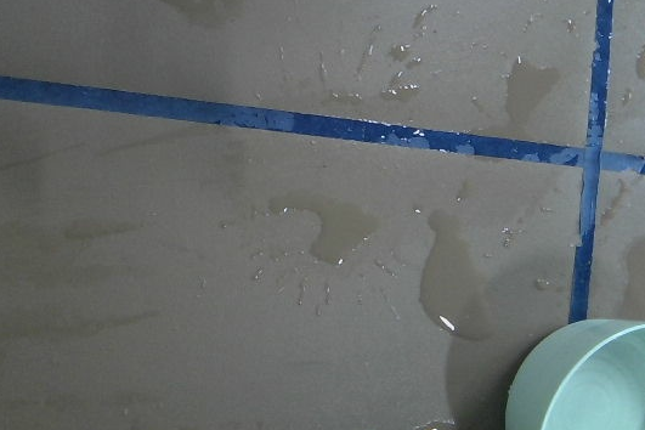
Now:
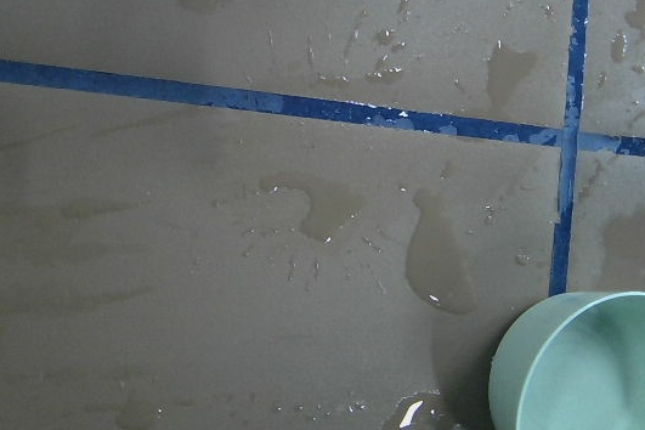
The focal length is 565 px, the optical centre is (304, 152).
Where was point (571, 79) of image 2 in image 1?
[594, 96]
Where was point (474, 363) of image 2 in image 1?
[490, 392]
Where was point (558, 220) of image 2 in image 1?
[579, 243]
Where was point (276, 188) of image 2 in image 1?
[286, 210]
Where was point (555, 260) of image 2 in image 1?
[576, 285]
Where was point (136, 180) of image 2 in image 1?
[142, 200]
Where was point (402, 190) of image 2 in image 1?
[417, 211]
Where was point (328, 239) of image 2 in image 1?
[339, 263]
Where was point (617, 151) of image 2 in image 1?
[642, 171]
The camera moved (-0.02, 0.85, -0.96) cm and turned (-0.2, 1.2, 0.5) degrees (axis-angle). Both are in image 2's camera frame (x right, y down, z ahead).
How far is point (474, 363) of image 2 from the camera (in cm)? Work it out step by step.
Match in image 1: (490, 392)
Lens distortion: small
Corrected for the turn = (490, 392) rotated by (0.2, -1.2, -0.5) degrees = (479, 387)
Disparity in y = 387 - 363 = 24 px
Pixels from centre = 387 - 152 = 235 px
Depth = (focal length * move down - pixels from centre * move ahead) / disparity = (565 * 0.85 - 235 * (-0.96)) / 24 = (480.25 - (-225.6)) / 24 = 705.85 / 24 = 29.4 cm
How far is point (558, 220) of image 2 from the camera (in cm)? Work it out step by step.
Match in image 1: (579, 243)
Lens distortion: small
Corrected for the turn = (579, 243) rotated by (0.2, -1.2, -0.5) degrees = (565, 238)
Disparity in y = 238 - 220 = 18 px
Pixels from centre = 238 - 152 = 86 px
Depth = (focal length * move down - pixels from centre * move ahead) / disparity = (565 * 0.85 - 86 * (-0.96)) / 18 = (480.25 - (-82.56)) / 18 = 562.81 / 18 = 31.3 cm
